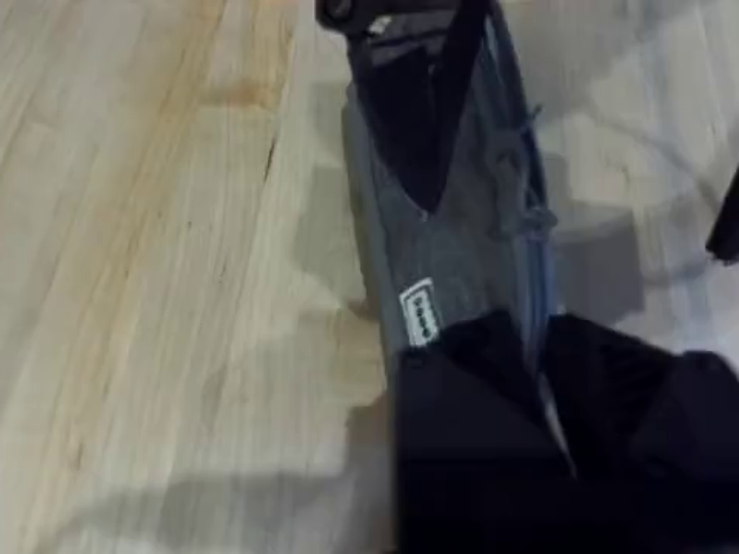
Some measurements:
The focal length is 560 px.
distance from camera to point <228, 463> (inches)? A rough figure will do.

That's 10 inches.

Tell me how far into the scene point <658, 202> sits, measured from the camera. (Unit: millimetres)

I'd estimate 327 millimetres.

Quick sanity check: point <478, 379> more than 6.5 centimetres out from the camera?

Yes

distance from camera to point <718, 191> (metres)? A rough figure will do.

Looks like 0.33 metres.

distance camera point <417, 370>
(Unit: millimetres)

152 millimetres.

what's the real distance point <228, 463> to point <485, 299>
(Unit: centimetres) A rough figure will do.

They're about 14 centimetres apart.

